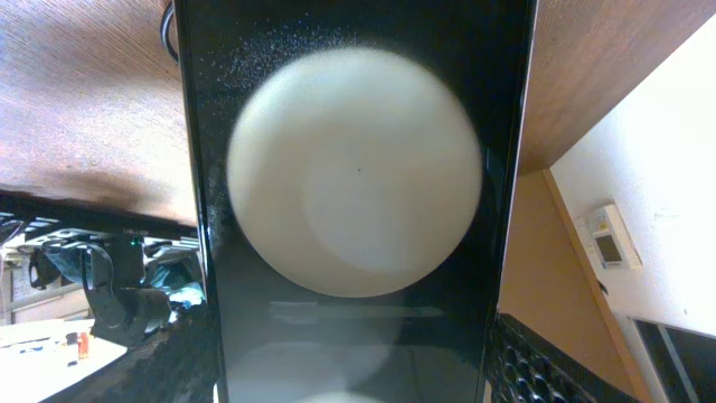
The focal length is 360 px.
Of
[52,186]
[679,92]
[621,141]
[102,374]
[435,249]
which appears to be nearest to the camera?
[102,374]

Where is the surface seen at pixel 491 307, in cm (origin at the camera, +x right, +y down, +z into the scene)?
(3.3, 2.6, 8.9)

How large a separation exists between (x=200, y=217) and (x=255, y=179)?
1.6 cm

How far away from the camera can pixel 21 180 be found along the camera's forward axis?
0.347m

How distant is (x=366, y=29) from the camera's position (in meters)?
0.073

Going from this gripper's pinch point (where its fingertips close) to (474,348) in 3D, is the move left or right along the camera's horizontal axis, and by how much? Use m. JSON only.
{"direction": "right", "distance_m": 0.031}

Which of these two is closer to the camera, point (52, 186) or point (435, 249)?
point (435, 249)

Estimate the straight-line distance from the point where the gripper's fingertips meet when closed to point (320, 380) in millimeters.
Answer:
16

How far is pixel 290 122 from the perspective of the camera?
3.03 inches

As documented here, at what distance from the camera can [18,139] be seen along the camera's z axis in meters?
0.288

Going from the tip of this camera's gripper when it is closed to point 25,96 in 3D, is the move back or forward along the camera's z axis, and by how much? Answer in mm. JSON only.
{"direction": "forward", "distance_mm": 151}

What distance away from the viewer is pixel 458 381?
3.75 inches

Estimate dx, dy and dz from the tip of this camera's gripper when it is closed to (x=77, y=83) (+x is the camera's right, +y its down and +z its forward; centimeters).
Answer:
(-19.1, -11.5, 15.0)

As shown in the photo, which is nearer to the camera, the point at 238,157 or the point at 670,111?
the point at 238,157

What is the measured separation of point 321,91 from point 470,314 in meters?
0.063

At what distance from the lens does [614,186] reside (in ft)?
2.184

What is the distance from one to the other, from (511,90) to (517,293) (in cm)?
91.0

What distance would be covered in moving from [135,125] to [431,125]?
0.312 metres

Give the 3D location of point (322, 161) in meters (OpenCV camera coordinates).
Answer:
(-0.008, -0.009, 0.079)

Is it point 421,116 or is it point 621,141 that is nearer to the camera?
point 421,116

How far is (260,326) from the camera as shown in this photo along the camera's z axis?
3.58 inches

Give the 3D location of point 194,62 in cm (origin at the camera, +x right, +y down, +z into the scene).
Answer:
(-3.4, -2.9, 7.4)

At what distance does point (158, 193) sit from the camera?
455 mm

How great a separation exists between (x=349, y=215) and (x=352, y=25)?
0.130ft

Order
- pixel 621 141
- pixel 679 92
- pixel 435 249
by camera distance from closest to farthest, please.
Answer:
pixel 435 249
pixel 679 92
pixel 621 141

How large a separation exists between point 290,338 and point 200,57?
69mm

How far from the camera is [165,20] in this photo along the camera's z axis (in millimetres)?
212
